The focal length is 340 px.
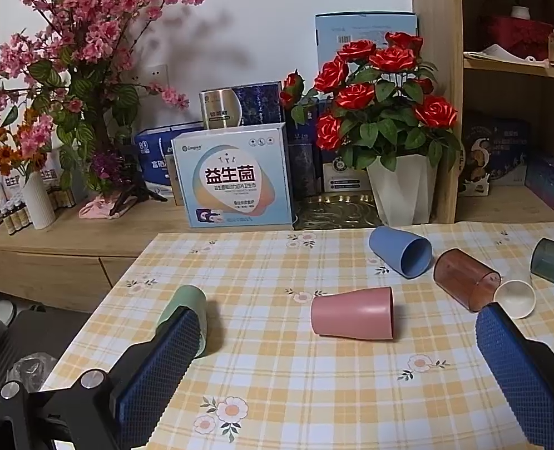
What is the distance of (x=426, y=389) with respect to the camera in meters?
0.343

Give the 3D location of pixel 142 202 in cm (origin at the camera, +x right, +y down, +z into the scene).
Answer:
(-45.7, -7.1, 109.0)

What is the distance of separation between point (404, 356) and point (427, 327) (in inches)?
2.55

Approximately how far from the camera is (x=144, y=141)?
100.5cm

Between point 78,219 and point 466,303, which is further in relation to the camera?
point 78,219

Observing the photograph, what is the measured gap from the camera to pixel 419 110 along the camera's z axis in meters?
0.524

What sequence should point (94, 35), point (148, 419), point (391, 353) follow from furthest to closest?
point (94, 35), point (391, 353), point (148, 419)

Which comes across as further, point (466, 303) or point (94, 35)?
point (94, 35)

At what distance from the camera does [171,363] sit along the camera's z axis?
9.6 centimetres

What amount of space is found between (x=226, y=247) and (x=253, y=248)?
0.060m

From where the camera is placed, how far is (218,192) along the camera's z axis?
0.820 meters

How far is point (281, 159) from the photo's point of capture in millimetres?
759

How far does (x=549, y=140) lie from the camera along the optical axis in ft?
2.473

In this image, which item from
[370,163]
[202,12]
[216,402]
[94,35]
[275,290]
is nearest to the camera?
[216,402]

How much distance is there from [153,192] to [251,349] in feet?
2.566

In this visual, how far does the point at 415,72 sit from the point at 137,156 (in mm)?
868

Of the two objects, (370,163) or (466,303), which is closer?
(466,303)

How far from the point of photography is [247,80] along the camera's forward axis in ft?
3.157

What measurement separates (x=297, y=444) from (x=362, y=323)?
0.564 feet

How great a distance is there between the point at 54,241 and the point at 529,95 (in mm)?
1552

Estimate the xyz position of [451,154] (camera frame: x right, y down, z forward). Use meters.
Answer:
(0.315, -0.129, 0.556)

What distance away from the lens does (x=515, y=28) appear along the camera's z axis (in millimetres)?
591

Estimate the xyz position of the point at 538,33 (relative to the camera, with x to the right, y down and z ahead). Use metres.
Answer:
(0.634, -0.485, 0.566)
